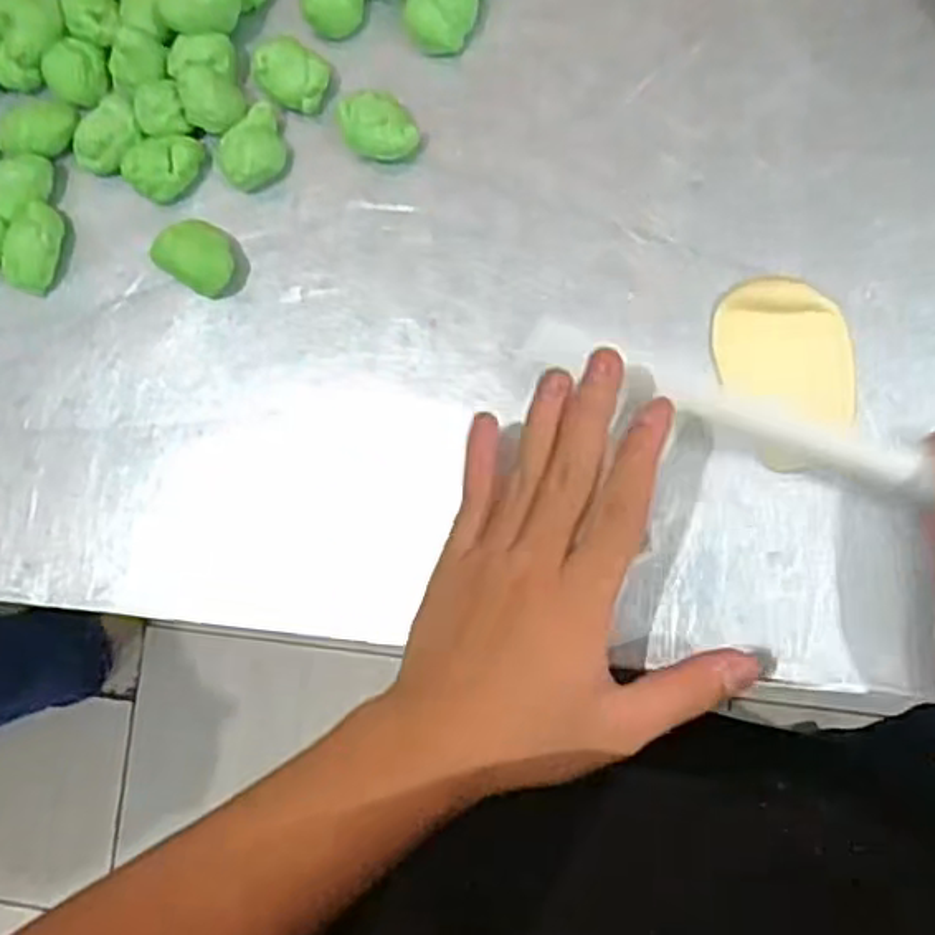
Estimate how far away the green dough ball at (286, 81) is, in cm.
43.9
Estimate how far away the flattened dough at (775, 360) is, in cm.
39.5
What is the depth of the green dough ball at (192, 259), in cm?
44.0
